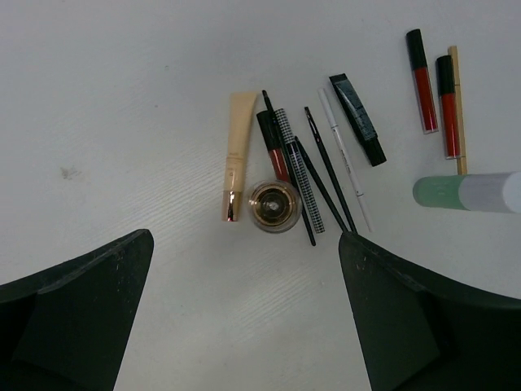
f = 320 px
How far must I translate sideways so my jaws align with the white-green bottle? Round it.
right by 17 cm
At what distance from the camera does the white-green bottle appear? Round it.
23 cm
